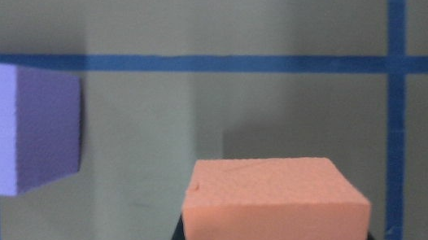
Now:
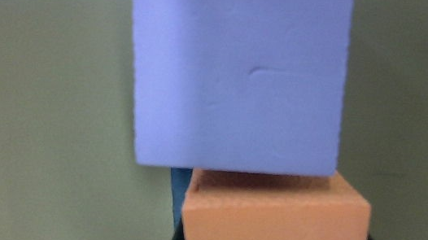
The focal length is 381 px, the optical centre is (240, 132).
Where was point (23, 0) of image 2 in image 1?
out of view
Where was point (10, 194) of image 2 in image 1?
out of view
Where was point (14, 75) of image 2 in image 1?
out of view
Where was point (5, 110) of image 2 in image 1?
out of view
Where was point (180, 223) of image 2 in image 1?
on the gripper
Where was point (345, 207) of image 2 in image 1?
moved
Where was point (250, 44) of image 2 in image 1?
out of view
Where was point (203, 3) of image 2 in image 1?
out of view
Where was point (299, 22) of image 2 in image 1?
out of view
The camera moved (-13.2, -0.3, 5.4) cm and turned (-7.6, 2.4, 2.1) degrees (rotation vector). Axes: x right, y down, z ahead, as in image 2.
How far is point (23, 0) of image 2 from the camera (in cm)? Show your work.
Same point in image 1: out of view, so can't triangulate
Depth ~ 16.6 cm
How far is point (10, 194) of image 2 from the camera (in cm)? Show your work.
Same point in image 1: out of view, so can't triangulate
Depth ~ 18.4 cm
